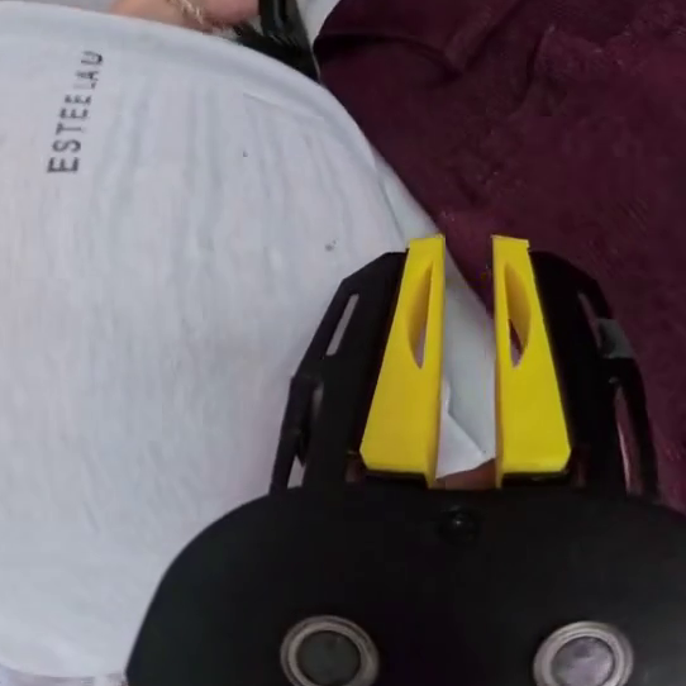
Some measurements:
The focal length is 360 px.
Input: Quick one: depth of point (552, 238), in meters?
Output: 0.195 meters, roughly.
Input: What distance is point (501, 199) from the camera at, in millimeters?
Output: The depth is 221 millimeters.
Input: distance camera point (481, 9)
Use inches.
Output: Estimated at 8.0 inches.
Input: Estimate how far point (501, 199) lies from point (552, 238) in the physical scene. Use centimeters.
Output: approx 5.1 centimeters
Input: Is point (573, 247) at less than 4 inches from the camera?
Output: no
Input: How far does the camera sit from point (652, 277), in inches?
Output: Looks like 5.9 inches.
